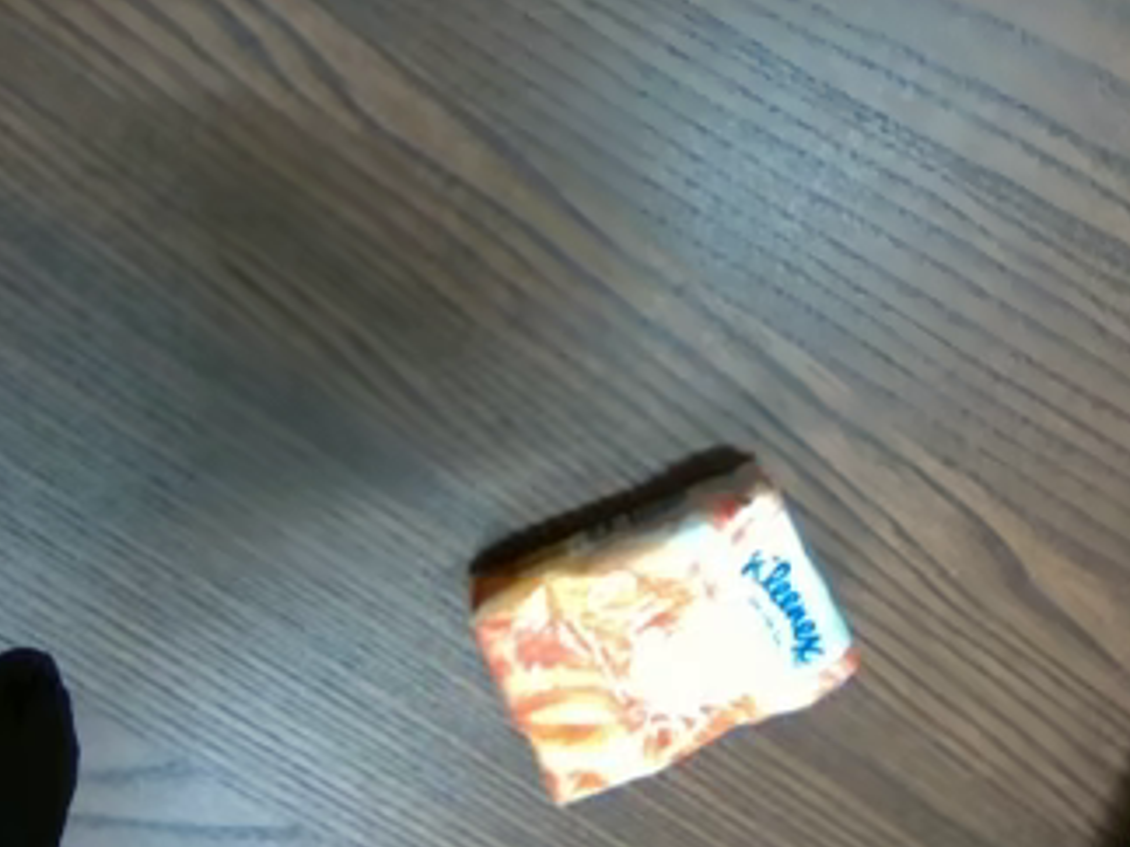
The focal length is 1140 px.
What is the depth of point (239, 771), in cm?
26.7
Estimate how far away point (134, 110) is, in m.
0.235
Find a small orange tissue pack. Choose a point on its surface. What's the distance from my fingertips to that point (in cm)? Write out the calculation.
Where the fingertips would meet: pixel (635, 716), depth ≈ 9.5 cm
Small orange tissue pack: pixel (662, 628), depth ≈ 24.7 cm
Ahead = object depth − fingertip depth = 24.7 − 9.5 = 15.2 cm
Right of the fingertips ≈ 0.4 cm
Down from the fingertips ≈ 3.4 cm
Distance = √(ahead² + right² + down²) = √(15.2² + 0.4² + 3.4²) = 15.6 cm
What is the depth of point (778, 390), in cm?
26.7
